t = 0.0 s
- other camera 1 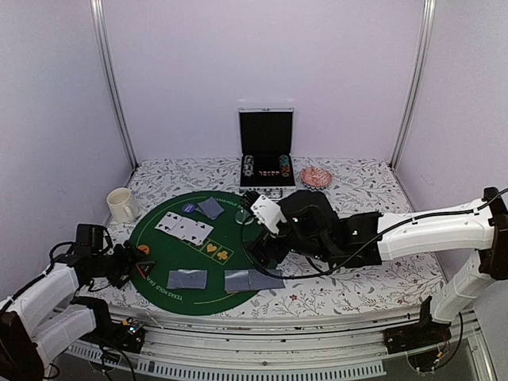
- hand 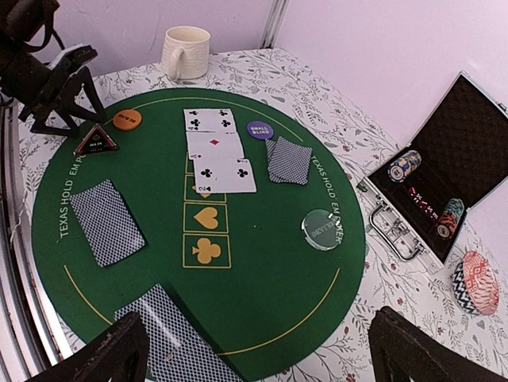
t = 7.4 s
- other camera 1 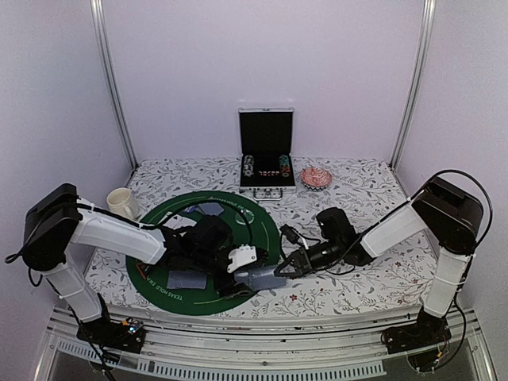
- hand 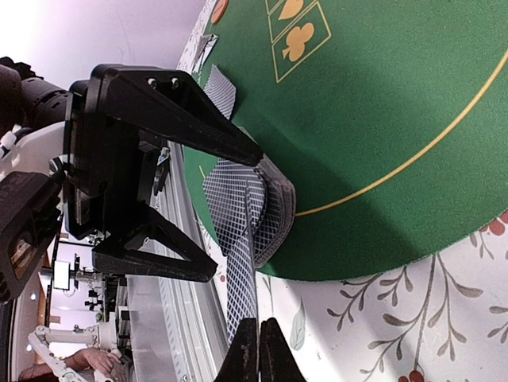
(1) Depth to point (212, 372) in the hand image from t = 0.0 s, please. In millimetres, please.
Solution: Roughly 217 millimetres from the viewpoint.
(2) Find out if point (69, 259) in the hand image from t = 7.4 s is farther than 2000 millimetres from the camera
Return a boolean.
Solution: True
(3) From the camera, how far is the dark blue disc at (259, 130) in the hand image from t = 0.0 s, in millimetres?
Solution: Roughly 456 millimetres from the viewpoint.
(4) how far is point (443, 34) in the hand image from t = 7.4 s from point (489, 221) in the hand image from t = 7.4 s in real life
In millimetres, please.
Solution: I'd say 78 millimetres.
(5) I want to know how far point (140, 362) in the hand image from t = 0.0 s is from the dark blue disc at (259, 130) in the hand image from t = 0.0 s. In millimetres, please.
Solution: 411 millimetres
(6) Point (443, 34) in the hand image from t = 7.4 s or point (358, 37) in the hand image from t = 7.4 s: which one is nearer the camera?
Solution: That would be point (443, 34) in the hand image from t = 7.4 s.
